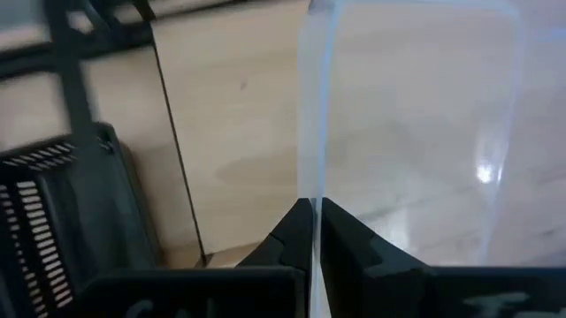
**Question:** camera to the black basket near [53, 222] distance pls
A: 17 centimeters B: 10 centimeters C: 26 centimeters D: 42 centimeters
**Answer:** C: 26 centimeters

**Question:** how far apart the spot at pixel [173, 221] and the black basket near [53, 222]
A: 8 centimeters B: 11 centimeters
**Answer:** B: 11 centimeters

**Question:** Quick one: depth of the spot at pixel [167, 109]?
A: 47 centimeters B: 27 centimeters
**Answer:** B: 27 centimeters

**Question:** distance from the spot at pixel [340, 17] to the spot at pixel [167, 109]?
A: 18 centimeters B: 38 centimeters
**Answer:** A: 18 centimeters

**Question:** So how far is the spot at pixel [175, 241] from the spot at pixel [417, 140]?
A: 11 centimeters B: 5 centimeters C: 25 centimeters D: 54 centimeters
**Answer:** C: 25 centimeters

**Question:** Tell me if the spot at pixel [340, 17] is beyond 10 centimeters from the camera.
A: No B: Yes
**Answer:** B: Yes

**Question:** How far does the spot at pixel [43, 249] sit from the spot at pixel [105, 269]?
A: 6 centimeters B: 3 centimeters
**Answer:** A: 6 centimeters

